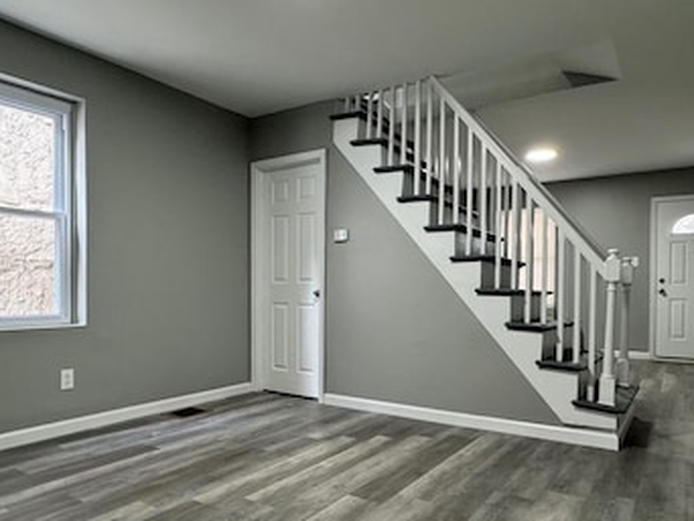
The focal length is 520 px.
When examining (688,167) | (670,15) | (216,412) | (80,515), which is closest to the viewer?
(80,515)

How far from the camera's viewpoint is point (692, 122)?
4.87 metres

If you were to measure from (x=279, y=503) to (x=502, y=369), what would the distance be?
6.02ft

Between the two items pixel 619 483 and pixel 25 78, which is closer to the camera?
pixel 619 483

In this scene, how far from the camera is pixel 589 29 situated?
3.15 m

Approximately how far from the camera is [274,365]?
4635 mm

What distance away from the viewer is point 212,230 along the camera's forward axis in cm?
435

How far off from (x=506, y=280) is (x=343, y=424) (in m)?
1.56

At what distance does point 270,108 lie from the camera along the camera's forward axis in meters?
4.56

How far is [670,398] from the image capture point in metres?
4.40

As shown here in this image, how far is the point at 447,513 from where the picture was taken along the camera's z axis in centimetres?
211

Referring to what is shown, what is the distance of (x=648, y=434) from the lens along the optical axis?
3311mm

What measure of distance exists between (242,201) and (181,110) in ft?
2.97

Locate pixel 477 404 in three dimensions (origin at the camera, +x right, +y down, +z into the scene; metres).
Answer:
(0.88, 0.99, 3.50)

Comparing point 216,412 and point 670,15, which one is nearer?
point 670,15

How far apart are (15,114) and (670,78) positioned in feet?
14.4

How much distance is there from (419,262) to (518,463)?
1563mm

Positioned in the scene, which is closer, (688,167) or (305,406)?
(305,406)

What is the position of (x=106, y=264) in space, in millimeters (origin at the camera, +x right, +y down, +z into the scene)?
(-1649, 44, 3547)

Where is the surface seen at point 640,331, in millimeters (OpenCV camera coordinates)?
(3778, 951, 6768)

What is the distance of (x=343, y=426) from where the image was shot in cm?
349

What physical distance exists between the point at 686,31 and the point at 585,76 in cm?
72

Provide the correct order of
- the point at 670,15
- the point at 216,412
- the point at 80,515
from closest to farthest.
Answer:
the point at 80,515, the point at 670,15, the point at 216,412
